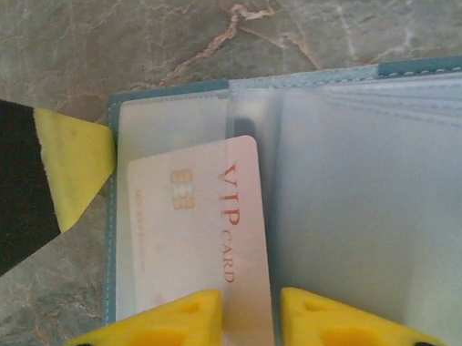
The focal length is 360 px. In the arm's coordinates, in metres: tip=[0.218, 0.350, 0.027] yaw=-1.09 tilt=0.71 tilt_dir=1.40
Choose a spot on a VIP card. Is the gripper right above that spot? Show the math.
VIP card: pixel (197, 228)
Where the gripper would land: (259, 300)
Gap right in the image: about -0.023 m
Gap up in the image: about 0.017 m
Image right, in the arm's axes = (cos(yaw), sin(yaw)) = (cos(-1.09), sin(-1.09)) = (0.462, -0.887)
Image up, in the arm's axes = (-sin(yaw), cos(yaw)) = (0.887, 0.462)
Move = gap right * image right + gap up * image up = -0.023 * (0.462, -0.887) + 0.017 * (0.887, 0.462) = (0.004, 0.028) m
Goal = tip + move = (0.218, 0.350) + (0.004, 0.028) = (0.222, 0.378) m
Length of the move = sqrt(0.004^2 + 0.028^2) = 0.028 m
Lined up (within 0.02 m)? 0.028 >= 0.02, so no
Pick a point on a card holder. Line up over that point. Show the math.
Card holder: pixel (429, 66)
Where the gripper would land: (259, 300)
Gap right in the image: about 0.040 m
Gap up in the image: about 0.059 m
Image right, in the arm's axes = (cos(yaw), sin(yaw)) = (cos(-1.09), sin(-1.09)) = (0.462, -0.887)
Image up, in the arm's axes = (-sin(yaw), cos(yaw)) = (0.887, 0.462)
Move = gap right * image right + gap up * image up = 0.040 * (0.462, -0.887) + 0.059 * (0.887, 0.462) = (0.071, -0.008) m
Goal = tip + move = (0.218, 0.350) + (0.071, -0.008) = (0.289, 0.342) m
Length of the move = sqrt(0.071^2 + (-0.008)^2) = 0.071 m
Lined up already (within 0.02 m)? 0.071 >= 0.02, so no
